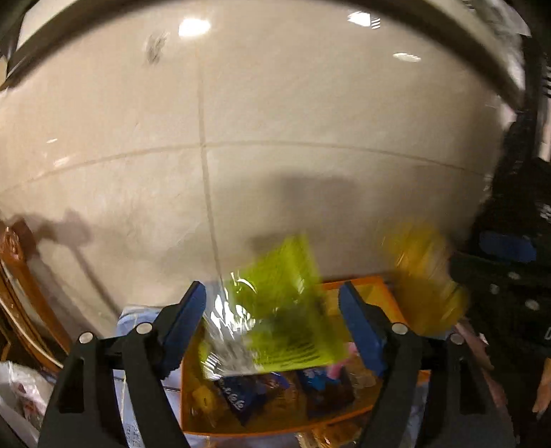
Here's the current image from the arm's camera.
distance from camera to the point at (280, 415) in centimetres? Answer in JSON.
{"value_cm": 23.1}
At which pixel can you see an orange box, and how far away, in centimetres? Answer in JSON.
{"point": [389, 296], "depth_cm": 32.0}
